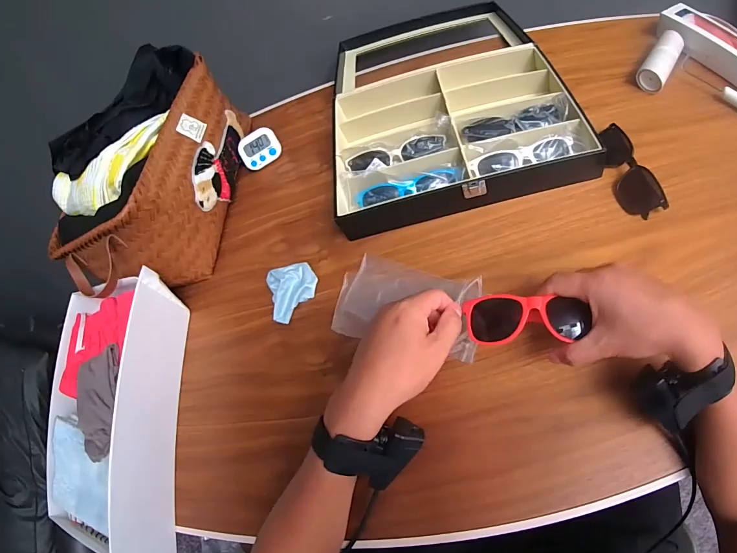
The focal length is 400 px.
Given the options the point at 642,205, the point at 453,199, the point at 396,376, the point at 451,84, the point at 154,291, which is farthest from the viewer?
the point at 453,199

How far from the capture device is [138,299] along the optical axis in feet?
1.509

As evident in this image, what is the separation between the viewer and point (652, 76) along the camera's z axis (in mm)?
427

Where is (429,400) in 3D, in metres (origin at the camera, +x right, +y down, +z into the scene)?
(0.059, 0.123, 0.379)

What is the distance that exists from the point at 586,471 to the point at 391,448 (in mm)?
183

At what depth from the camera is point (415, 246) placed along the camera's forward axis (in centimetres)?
46.8

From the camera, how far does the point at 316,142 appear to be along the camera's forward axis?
61.2 cm

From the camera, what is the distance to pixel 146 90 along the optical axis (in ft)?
1.738

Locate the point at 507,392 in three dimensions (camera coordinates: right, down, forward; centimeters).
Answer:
(13.2, 11.4, 35.8)

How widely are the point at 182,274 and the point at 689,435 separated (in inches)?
25.44

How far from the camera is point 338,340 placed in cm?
45.3

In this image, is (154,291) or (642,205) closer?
(642,205)

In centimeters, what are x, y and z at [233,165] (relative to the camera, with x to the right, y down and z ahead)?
(-22.2, -17.6, 60.5)

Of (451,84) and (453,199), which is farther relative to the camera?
(453,199)

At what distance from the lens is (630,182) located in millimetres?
400

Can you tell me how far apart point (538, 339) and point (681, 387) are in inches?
6.14

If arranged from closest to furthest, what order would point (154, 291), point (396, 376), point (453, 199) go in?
point (396, 376) → point (154, 291) → point (453, 199)

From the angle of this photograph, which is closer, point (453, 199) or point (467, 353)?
point (467, 353)

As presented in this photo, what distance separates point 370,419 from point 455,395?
109 mm

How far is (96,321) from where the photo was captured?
0.505m

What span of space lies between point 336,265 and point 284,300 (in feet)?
0.256

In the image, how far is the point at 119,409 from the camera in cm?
39.2

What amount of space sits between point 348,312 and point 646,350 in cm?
31.3
